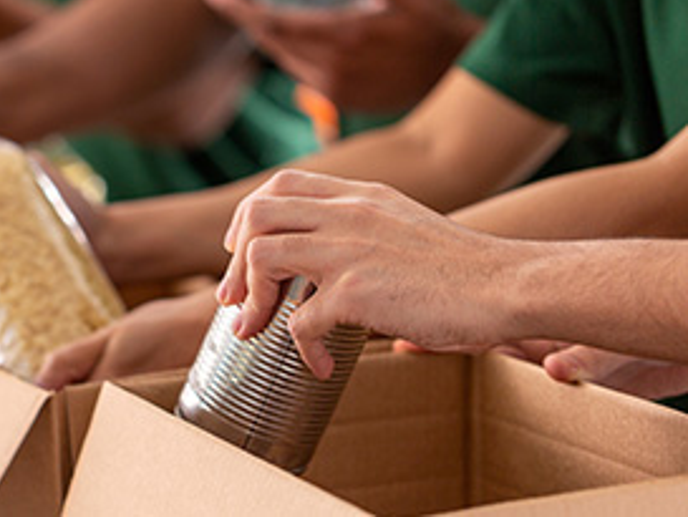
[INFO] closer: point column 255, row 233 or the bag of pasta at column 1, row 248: point column 255, row 233
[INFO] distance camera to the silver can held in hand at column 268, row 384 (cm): 123
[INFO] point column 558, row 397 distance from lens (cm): 128
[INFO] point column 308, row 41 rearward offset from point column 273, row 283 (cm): 71
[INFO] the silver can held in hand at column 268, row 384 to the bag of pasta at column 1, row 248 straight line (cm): 27
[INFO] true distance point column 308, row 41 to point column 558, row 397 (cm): 67
